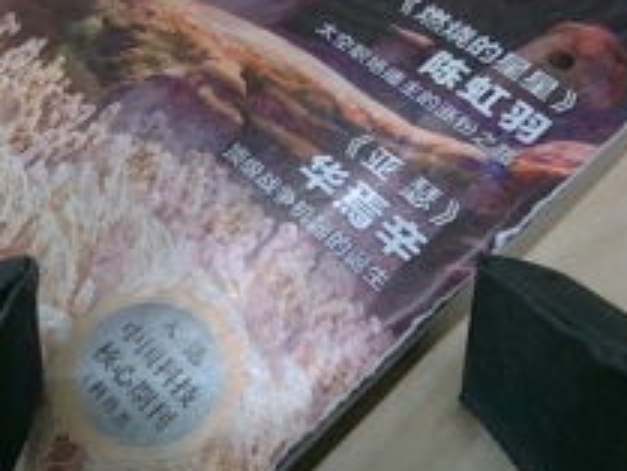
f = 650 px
* **range to point (160,388) (inches):** 4.3
* **range to point (130,151) (inches):** 4.9
* **range to point (253,91) (inches):** 5.2
* **range to point (472,436) (inches):** 4.4
* **range to point (418,148) (inches):** 5.1
* **range to point (211,100) (inches):** 5.1
* **depth of point (16,382) (inches):** 3.1
* **Euclidean point (253,91)–point (472,436) (inches):** 3.0
